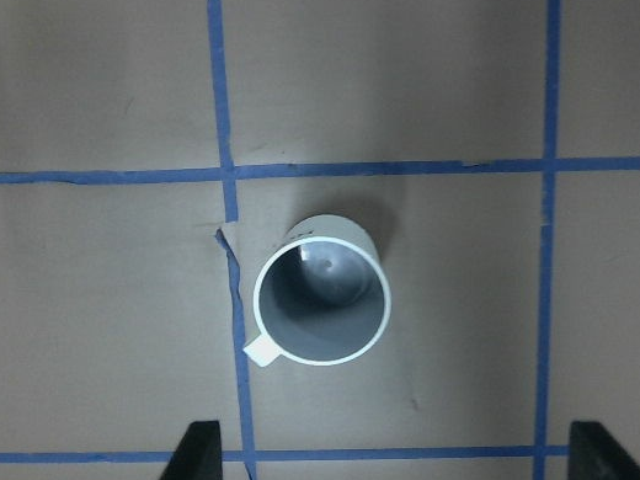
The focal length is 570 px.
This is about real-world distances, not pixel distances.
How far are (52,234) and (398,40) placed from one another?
0.901 ft

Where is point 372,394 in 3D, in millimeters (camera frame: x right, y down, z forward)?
(40, 117, 433)

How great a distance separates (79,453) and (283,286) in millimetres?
212

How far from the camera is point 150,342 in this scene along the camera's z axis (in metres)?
0.428

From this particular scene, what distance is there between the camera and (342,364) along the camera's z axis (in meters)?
0.430

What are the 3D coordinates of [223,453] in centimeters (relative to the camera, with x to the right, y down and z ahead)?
(-7.5, 16.6, 45.0)

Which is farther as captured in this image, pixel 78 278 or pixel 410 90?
pixel 78 278

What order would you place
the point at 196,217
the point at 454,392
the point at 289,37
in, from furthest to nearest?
1. the point at 454,392
2. the point at 196,217
3. the point at 289,37

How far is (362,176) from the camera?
0.394 metres

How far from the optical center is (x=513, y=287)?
16.15 inches

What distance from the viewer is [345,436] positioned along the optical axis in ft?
1.456

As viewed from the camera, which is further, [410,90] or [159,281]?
[159,281]

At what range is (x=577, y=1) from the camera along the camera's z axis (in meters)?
0.363

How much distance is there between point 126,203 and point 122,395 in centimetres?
14.7

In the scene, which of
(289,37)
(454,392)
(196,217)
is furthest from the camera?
(454,392)

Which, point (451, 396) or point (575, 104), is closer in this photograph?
point (575, 104)

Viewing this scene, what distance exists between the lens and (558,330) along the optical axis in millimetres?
417

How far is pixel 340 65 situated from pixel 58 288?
25.5cm

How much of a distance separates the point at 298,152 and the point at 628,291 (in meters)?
0.261

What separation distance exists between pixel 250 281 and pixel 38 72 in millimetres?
199

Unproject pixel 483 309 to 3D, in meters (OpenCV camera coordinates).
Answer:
(0.120, 0.051, 0.415)

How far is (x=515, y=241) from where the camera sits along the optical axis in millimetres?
402

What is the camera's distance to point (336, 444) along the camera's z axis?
1.464ft
